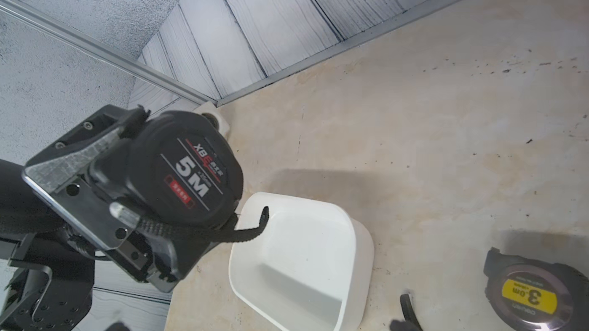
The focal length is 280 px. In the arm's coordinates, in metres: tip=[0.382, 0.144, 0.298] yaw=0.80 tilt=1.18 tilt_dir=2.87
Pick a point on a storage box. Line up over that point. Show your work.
Storage box: at (354, 273)
Spot straight below the gripper: (504, 329)
Error right in the image: about -0.110 m
Error up in the image: about 0.050 m
Image right, in the arm's axes = (cos(yaw), sin(yaw)) = (cos(0.80), sin(0.80)) = (0.697, 0.717)
Image up, in the arm's axes = (-sin(yaw), cos(yaw)) = (-0.717, 0.697)
Move = error right * image right + error up * image up = -0.110 * (0.697, 0.717) + 0.050 * (-0.717, 0.697) = (-0.113, -0.044) m
Target = tip + move = (0.382, 0.144) + (-0.113, -0.044) = (0.269, 0.100) m
Length of the move = sqrt((-0.113)^2 + (-0.044)^2) = 0.121 m
Lined up before the move (within 0.02 m)? 0.121 >= 0.02, so no
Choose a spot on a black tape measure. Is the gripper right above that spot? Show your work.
Black tape measure: at (186, 169)
Spot straight below the gripper: (504, 329)
Error right in the image: about -0.037 m
Error up in the image: about 0.064 m
Image right, in the arm's axes = (cos(yaw), sin(yaw)) = (cos(0.80), sin(0.80)) = (0.697, 0.717)
Image up, in the arm's axes = (-sin(yaw), cos(yaw)) = (-0.717, 0.697)
Move = error right * image right + error up * image up = -0.037 * (0.697, 0.717) + 0.064 * (-0.717, 0.697) = (-0.072, 0.018) m
Target = tip + move = (0.382, 0.144) + (-0.072, 0.018) = (0.310, 0.162) m
Length of the move = sqrt((-0.072)^2 + 0.018^2) = 0.074 m
Lined up (within 0.02 m)? 0.074 >= 0.02, so no
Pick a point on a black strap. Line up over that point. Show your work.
Black strap: at (213, 234)
Spot straight below the gripper: (504, 329)
Error right in the image: about -0.043 m
Error up in the image: about 0.039 m
Image right, in the arm's axes = (cos(yaw), sin(yaw)) = (cos(0.80), sin(0.80)) = (0.697, 0.717)
Image up, in the arm's axes = (-sin(yaw), cos(yaw)) = (-0.717, 0.697)
Move = error right * image right + error up * image up = -0.043 * (0.697, 0.717) + 0.039 * (-0.717, 0.697) = (-0.058, -0.004) m
Target = tip + move = (0.382, 0.144) + (-0.058, -0.004) = (0.324, 0.140) m
Length of the move = sqrt((-0.058)^2 + (-0.004)^2) = 0.058 m
Lined up before the move (within 0.02 m)? 0.058 >= 0.02, so no
